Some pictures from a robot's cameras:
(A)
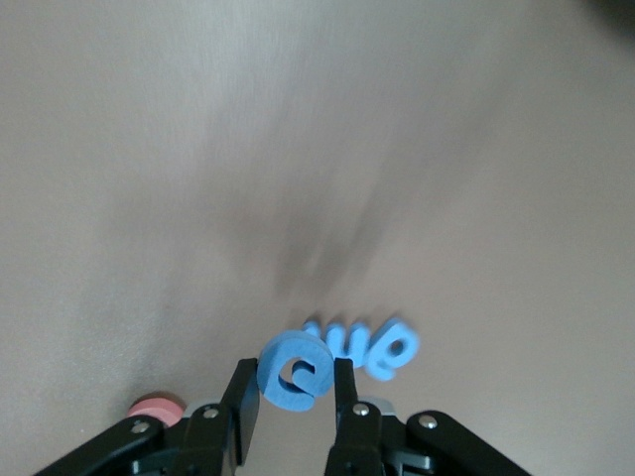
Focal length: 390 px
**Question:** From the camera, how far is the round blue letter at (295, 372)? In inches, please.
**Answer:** 6.1 in

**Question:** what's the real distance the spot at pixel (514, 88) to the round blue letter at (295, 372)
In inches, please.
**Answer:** 7.2 in

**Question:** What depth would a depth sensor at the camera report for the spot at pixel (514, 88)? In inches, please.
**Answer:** 8.0 in

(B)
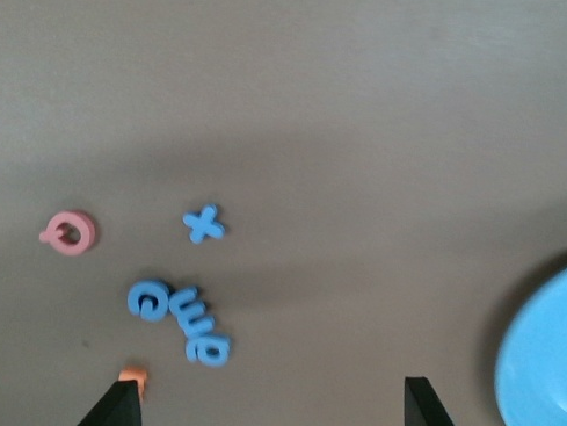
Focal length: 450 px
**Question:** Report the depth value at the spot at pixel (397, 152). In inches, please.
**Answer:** 12.3 in

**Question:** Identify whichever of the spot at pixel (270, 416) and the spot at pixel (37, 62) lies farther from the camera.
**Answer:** the spot at pixel (270, 416)

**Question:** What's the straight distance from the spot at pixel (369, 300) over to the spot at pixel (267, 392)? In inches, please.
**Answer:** 4.6 in

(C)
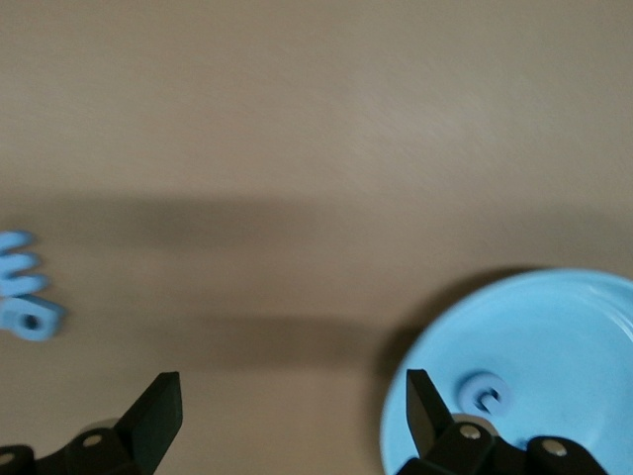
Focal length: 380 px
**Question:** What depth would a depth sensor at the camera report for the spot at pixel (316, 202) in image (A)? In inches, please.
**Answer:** 7.8 in

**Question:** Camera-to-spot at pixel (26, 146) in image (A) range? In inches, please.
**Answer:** 6.6 in

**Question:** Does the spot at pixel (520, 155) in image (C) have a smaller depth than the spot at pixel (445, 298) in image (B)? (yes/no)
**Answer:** yes

